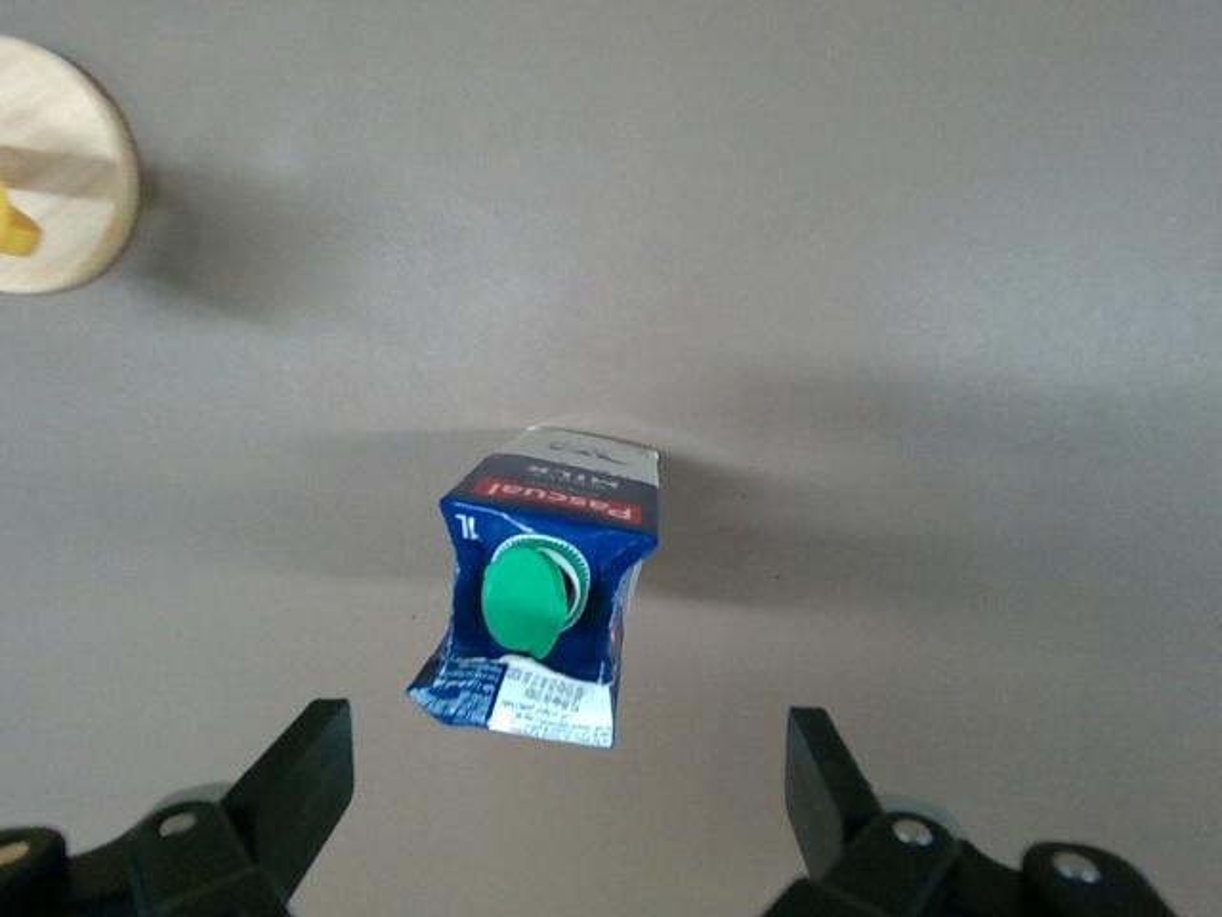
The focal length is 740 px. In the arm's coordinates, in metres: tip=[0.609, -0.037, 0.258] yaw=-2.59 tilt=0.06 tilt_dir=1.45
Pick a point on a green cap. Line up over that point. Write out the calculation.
Green cap: pixel (537, 581)
Going straight down, the gripper lands at: (592, 636)
Gap right in the picture ≈ -0.016 m
Gap up in the picture ≈ 0.020 m
Picture right, in the arm's axes = (cos(yaw), sin(yaw)) = (cos(-2.59), sin(-2.59)) = (-0.852, -0.524)
Picture up, in the arm's axes = (-sin(yaw), cos(yaw)) = (0.524, -0.852)
Move = gap right × picture right + gap up × picture up = -0.016 × (-0.852, -0.524) + 0.020 × (0.524, -0.852) = (0.024, -0.009) m
Goal = tip + move = (0.609, -0.037) + (0.024, -0.009) = (0.633, -0.046) m
Length of the move = √(0.024² + (-0.009)²) = 0.026 m
Lined up before the move (within 0.02 m)? 0.026 ≥ 0.02, so no
